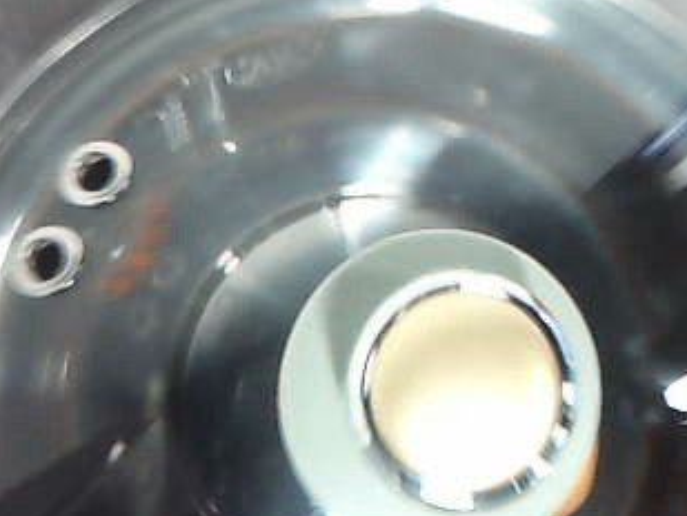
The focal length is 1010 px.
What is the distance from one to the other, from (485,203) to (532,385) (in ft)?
0.54

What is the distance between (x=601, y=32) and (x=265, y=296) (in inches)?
6.10

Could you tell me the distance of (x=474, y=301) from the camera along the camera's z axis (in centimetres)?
20.1

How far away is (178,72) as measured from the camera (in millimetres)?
269

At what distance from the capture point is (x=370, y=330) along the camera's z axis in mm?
201

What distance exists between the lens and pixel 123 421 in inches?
13.58

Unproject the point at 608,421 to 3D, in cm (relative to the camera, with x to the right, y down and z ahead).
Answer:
(9.2, 5.8, 35.0)

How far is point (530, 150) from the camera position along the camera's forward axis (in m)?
0.34

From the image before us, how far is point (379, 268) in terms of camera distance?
217 mm

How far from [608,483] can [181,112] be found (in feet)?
0.64

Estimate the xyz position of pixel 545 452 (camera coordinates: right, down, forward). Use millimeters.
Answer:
(40, 38, 198)

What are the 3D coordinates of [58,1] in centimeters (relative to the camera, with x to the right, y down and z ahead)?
(-10.9, -10.0, 40.5)

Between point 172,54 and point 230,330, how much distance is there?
0.12 metres

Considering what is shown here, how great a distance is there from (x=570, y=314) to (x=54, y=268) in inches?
5.49

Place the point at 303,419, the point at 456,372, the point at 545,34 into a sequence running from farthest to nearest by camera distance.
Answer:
1. the point at 545,34
2. the point at 303,419
3. the point at 456,372

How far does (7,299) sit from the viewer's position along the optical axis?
268 millimetres

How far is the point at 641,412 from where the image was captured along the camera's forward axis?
0.35m

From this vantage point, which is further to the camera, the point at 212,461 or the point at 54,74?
the point at 212,461

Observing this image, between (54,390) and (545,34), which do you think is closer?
(545,34)

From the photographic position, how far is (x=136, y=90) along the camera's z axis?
0.872 ft

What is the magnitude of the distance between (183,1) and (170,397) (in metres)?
0.15

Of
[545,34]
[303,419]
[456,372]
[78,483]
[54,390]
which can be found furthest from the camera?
[54,390]
